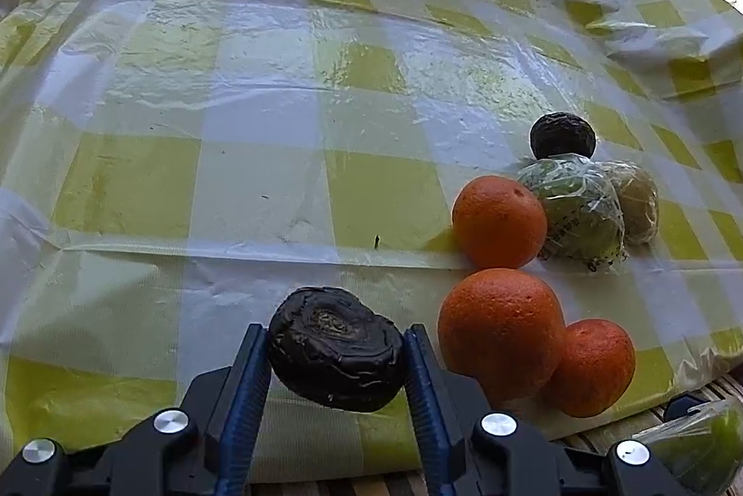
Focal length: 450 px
**Question:** If the left and right halves of the photo were swapped, would the big orange near 500,322 end up in the right half? Answer in JSON.
**Answer:** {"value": "no"}

**Question:** Which way should I push the dark wrinkled fruit near 334,351 to get it farther from the big orange near 500,322: left or right, from the camera's view? Answer in JSON.
**Answer:** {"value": "left"}

